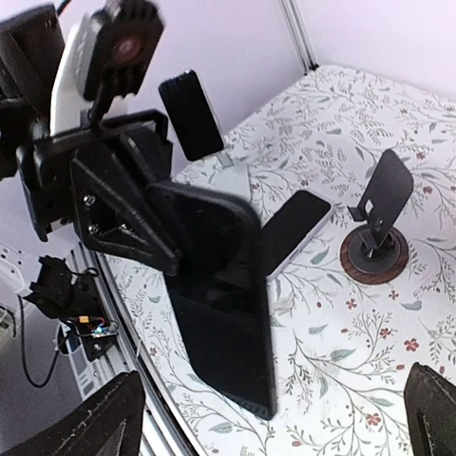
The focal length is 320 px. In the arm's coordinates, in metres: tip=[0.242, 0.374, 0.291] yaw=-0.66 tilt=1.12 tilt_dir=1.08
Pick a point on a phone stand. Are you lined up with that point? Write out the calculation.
Phone stand: pixel (374, 261)
Going straight down, the gripper lands at: (358, 419)
Gap right in the picture ≈ 0.047 m
Gap up in the picture ≈ 0.192 m
Picture right, in the arm's axes = (cos(yaw), sin(yaw)) = (cos(-0.66), sin(-0.66)) = (0.790, -0.613)
Picture up, in the arm's axes = (-sin(yaw), cos(yaw)) = (0.613, 0.790)
Move = gap right × picture right + gap up × picture up = 0.047 × (0.790, -0.613) + 0.192 × (0.613, 0.790) = (0.155, 0.123) m
Target = tip + move = (0.242, 0.374) + (0.155, 0.123) = (0.397, 0.497) m
Length of the move = √(0.155² + 0.123²) = 0.198 m
Lined up (within 0.02 m)? 0.198 ≥ 0.02, so no
